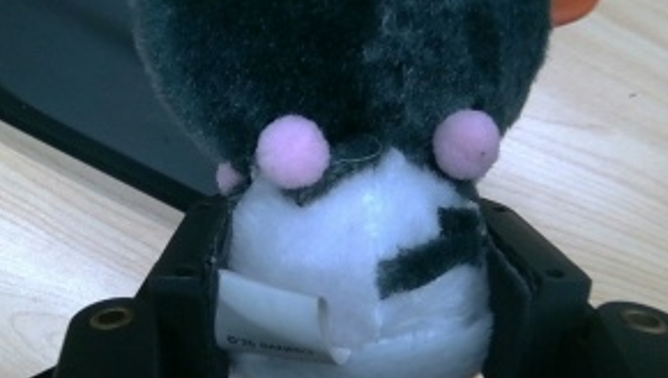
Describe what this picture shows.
A dark and white plush toy with pink pom-poms is held between two black gripper jaws above a light wood-grain surface.

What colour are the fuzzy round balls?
They are pink.

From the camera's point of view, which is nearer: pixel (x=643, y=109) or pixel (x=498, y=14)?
Pixel (x=498, y=14)

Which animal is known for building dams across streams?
The beaver is known for building dams.

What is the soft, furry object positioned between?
It is between the two black jaws of the gripper.

